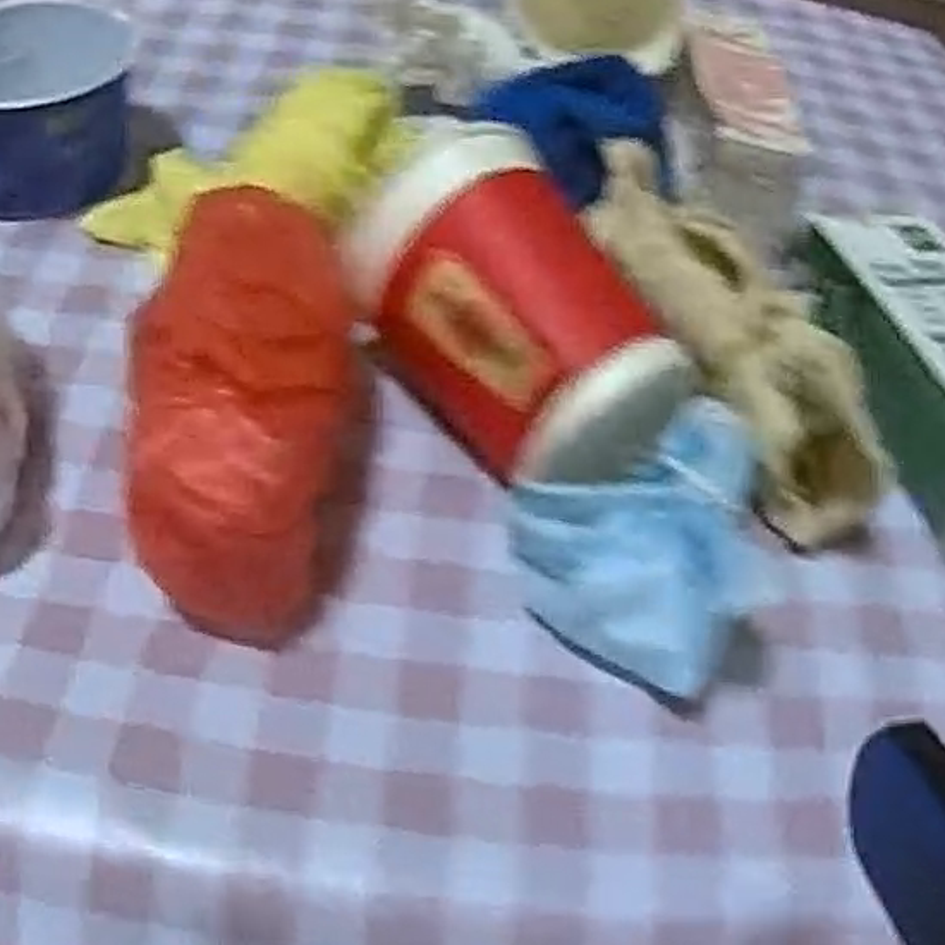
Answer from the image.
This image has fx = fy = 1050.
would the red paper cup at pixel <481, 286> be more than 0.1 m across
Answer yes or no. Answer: no
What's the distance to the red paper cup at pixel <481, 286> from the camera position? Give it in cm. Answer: 24.8 cm
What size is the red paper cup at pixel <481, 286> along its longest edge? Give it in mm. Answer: 92 mm
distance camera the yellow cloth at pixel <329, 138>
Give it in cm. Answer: 29.0 cm
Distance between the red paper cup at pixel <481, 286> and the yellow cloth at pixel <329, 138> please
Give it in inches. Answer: 3.0 in
